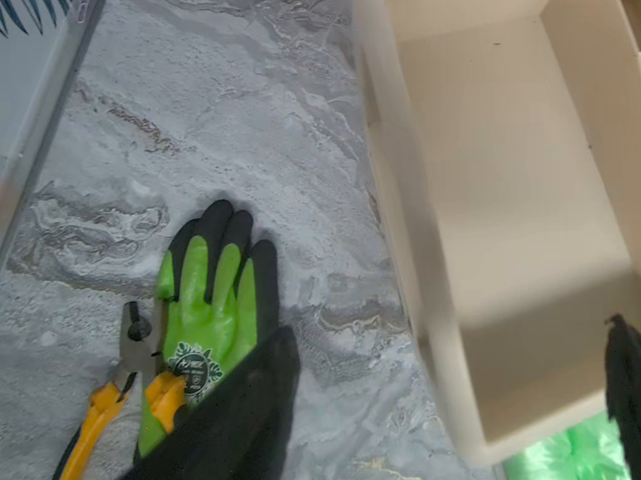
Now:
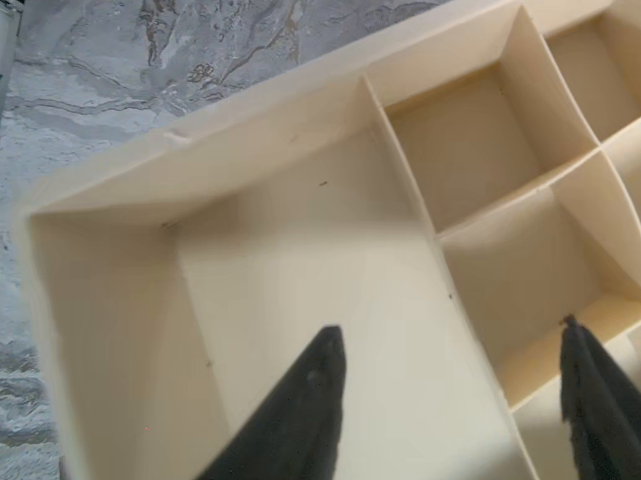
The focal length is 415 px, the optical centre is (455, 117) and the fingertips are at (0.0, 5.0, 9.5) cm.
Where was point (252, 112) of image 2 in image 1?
out of view
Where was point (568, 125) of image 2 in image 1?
out of view
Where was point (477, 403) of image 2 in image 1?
[604, 228]
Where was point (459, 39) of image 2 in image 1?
out of view
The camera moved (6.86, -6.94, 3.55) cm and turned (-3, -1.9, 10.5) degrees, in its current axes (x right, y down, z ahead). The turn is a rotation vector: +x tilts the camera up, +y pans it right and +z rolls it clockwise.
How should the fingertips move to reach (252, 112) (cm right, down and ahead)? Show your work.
Match in image 1: out of view, so can't triangulate
Depth ≈ 10.8 cm
Right of the camera = (x − centre x) × depth ÷ focal length = (252 − 455) × 10.8 ÷ 415 = -5.3 cm
Down from the camera = (y − centre y) × depth ÷ focal length = (112 − 117) × 10.8 ÷ 415 = -0.1 cm
Offset = (right, down, depth) − fingertips = (-5.3, -0.1, 10.8) − (0.0, 5.0, 9.5) = (-5.3, -5.1, 1.3) cm
Would the fingertips close on that exact spot? no
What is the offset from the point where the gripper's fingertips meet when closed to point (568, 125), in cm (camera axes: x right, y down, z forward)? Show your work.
Match in image 1: out of view, so can't triangulate
Depth ≈ 13.2 cm
Right of the camera = (x − centre x) × depth ÷ focal length = (568 − 455) × 13.2 ÷ 415 = 3.6 cm
Down from the camera = (y − centre y) × depth ÷ focal length = (125 − 117) × 13.2 ÷ 415 = 0.3 cm
Offset = (right, down, depth) − fingertips = (3.6, 0.3, 13.2) − (0.0, 5.0, 9.5) = (3.6, -4.7, 3.7) cm
Would the fingertips close on that exact spot? no
